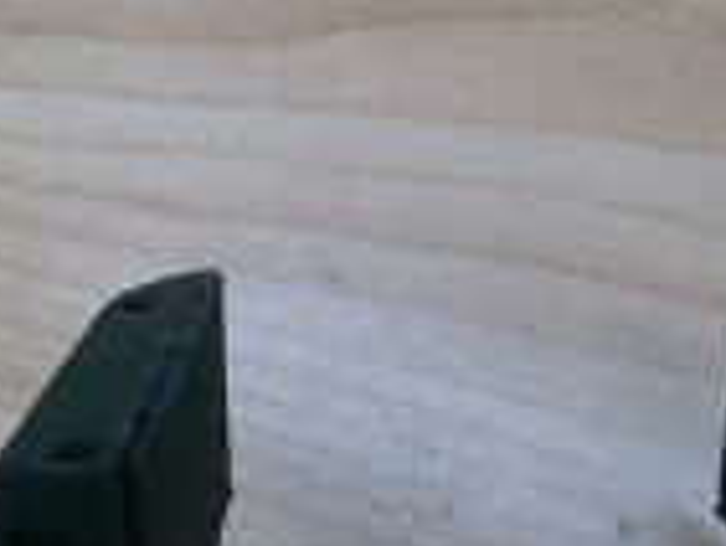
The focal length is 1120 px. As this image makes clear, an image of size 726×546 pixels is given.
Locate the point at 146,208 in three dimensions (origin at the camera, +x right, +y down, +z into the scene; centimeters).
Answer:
(-2.8, -0.8, 14.8)

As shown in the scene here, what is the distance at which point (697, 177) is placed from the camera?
0.142m

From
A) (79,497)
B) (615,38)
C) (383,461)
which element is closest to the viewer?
(79,497)

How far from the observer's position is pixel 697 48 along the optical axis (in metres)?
0.155

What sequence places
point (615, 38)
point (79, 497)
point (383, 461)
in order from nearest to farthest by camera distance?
point (79, 497) → point (383, 461) → point (615, 38)

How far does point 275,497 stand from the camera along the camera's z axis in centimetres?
12.3

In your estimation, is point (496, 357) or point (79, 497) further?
point (496, 357)

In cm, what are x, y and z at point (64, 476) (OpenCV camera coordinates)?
(-1.9, 1.3, 7.1)

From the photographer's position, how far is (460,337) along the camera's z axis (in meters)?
0.132

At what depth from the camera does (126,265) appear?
0.470 ft

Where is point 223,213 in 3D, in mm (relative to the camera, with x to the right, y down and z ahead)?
(-18, -8, 146)

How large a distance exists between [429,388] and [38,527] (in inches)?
2.50

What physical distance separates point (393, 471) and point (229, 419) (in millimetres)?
20

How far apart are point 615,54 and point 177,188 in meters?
0.063

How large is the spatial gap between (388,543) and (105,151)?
69mm

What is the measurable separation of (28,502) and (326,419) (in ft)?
0.193

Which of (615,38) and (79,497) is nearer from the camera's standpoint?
(79,497)

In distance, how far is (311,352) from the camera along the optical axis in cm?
13.3

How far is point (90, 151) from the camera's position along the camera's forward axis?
15.5cm

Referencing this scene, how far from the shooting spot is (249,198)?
14.7cm

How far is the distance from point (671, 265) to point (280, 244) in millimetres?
48

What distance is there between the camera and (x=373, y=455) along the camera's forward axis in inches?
4.90
